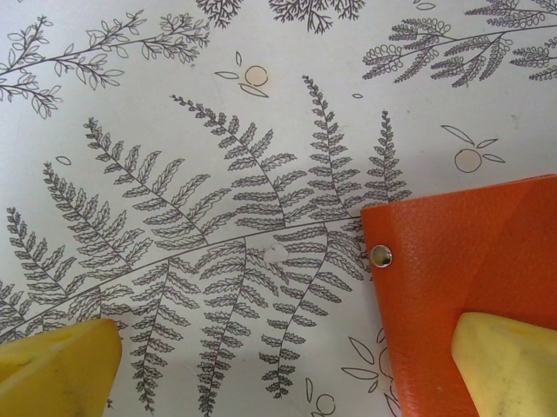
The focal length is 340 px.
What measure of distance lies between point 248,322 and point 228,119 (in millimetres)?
64

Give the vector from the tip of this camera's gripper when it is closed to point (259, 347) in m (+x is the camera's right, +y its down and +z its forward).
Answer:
(-0.008, 0.008, 0.009)

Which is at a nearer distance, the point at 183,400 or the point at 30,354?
the point at 30,354

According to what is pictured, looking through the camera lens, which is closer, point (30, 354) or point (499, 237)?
point (30, 354)

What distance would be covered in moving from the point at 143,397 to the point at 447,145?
123 millimetres

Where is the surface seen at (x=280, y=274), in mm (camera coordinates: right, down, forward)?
(0, 20, 105)

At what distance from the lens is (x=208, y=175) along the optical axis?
10.8 cm

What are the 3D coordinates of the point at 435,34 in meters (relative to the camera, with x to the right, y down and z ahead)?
(0.051, -0.058, 0.112)

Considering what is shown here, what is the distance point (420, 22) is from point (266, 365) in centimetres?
12.2

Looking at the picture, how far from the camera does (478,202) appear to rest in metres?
0.10

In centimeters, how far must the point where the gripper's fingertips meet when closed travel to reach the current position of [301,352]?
1.3

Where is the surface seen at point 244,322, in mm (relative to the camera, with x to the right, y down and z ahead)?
(-11, 35, 103)

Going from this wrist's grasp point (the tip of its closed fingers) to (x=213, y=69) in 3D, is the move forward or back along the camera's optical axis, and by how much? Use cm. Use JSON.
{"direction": "forward", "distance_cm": 1.8}

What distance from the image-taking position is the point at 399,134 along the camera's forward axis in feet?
0.36

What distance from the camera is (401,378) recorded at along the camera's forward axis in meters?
0.10

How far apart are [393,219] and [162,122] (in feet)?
0.26

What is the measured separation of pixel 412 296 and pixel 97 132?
110 mm

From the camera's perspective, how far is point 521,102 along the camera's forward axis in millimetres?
109

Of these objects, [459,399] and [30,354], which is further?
[459,399]

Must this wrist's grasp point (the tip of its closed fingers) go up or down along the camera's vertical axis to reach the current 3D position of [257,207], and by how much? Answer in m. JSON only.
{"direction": "up", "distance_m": 0.035}

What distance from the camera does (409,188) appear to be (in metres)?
0.11

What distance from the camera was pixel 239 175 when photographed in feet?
0.35

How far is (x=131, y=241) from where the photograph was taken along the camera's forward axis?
0.347 feet

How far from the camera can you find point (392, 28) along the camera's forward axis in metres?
0.11

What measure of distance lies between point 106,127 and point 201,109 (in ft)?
0.10
